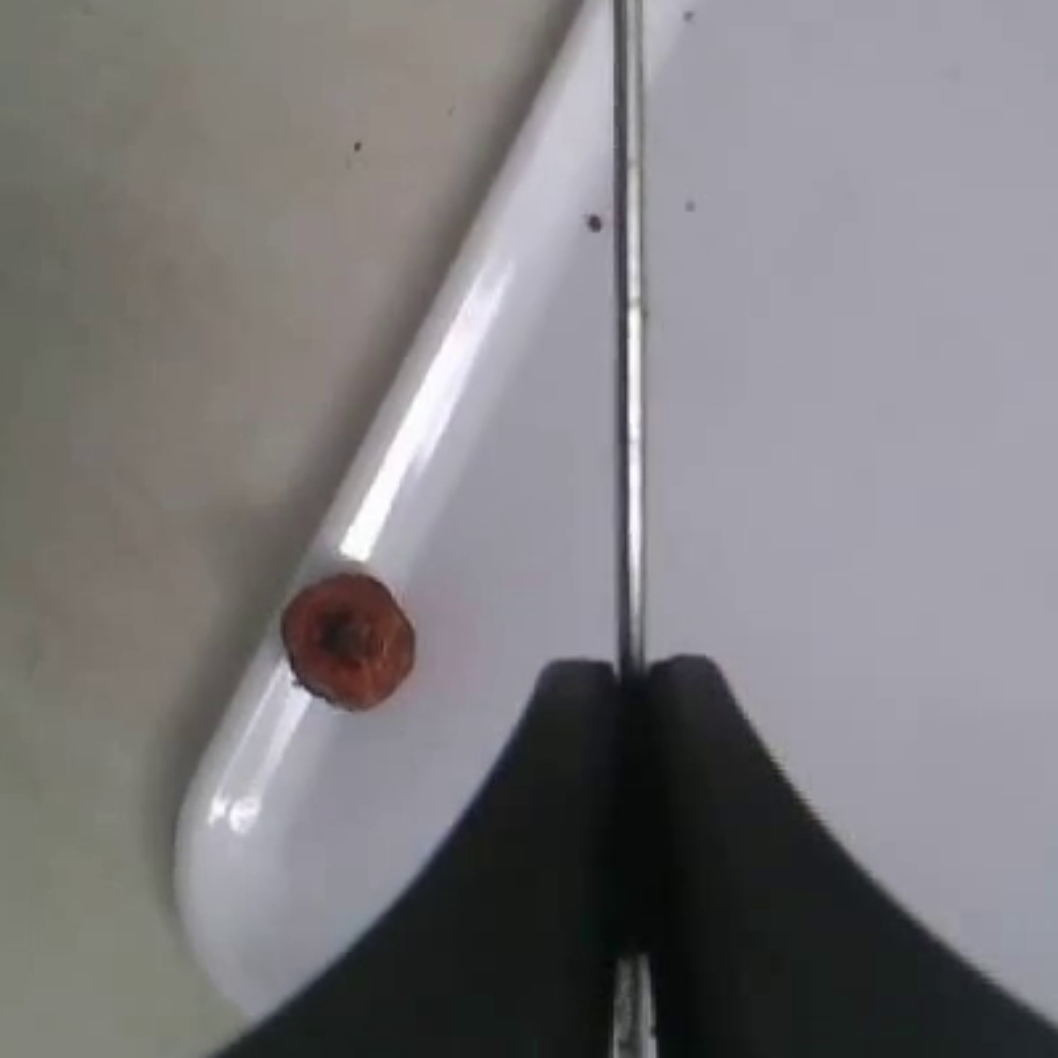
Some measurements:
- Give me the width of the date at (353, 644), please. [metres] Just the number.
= 0.024
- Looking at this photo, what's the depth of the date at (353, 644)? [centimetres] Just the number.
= 25.1
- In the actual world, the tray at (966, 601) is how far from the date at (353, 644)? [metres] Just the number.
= 0.115
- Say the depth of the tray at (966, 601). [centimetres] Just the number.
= 22.8
